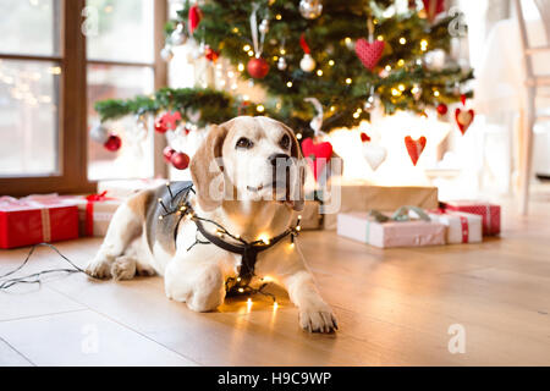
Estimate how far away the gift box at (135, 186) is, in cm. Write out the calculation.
Opposite edges: (97, 183), (167, 181)
Real span ≈ 32.5 cm
Apparent span = √((167 - 97)² + (183 - 181)²) = 70 px
Focal length ≈ 630 px
Depth = focal length × real span / apparent span = 630 × 32.5 / 70 = 292.5 cm
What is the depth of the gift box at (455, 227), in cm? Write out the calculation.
Opposite edges: (430, 217), (481, 217)
Real span ≈ 21.3 cm
Apparent span = 481 - 430 = 51 px
Depth = focal length × real span / apparent span = 630 × 21.3 / 51 = 263.1 cm
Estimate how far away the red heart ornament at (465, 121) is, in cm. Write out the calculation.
Opposite edges: (463, 108), (463, 135)
Real span ≈ 11.6 cm
Apparent span = 135 - 108 = 27 px
Depth = focal length × real span / apparent span = 630 × 11.6 / 27 = 270.7 cm
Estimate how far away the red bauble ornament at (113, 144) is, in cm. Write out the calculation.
Opposite edges: (103, 143), (121, 143)
Real span ≈ 9.2 cm
Apparent span = 121 - 103 = 18 px
Depth = focal length × real span / apparent span = 630 × 9.2 / 18 = 322.0 cm
